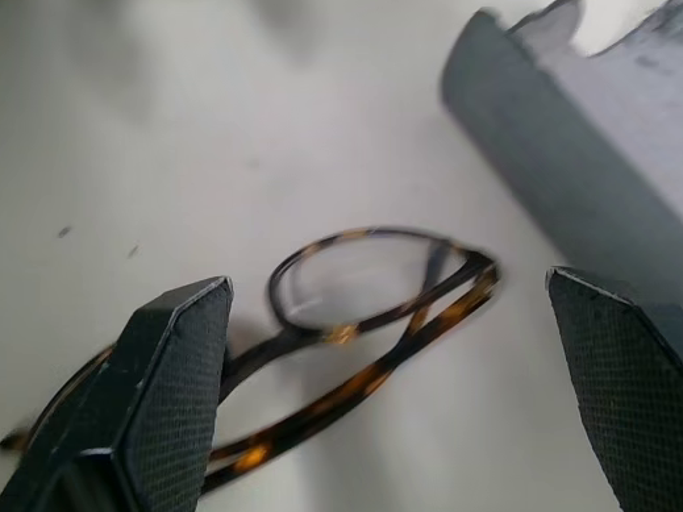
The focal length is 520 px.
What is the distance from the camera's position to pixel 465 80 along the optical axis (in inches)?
6.82

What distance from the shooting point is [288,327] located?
0.15 m

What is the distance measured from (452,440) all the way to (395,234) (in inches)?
2.62

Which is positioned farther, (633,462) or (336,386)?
(336,386)

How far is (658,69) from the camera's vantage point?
0.651 feet

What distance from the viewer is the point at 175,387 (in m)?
0.07

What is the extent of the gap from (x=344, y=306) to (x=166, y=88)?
4.36 inches

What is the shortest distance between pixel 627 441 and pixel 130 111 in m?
0.18

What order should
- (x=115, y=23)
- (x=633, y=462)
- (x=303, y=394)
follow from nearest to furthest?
(x=633, y=462) < (x=303, y=394) < (x=115, y=23)

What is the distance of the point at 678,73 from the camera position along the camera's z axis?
0.643ft

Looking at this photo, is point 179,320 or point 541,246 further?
point 541,246

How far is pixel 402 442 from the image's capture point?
138 mm

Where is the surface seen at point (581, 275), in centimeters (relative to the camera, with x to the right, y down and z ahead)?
(4.4, 0.4, 9.5)

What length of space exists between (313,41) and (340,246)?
93 mm

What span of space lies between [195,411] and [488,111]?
0.452 feet

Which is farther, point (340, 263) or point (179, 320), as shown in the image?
point (340, 263)

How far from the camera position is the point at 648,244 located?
145mm

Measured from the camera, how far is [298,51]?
8.13 inches

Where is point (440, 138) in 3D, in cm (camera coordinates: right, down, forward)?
(3.7, -4.3, 19.3)

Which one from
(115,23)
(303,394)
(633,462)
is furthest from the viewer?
(115,23)

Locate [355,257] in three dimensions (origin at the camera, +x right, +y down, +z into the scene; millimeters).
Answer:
(5, 0, 167)

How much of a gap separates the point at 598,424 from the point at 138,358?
0.232 feet

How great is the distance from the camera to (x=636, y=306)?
7.5 centimetres
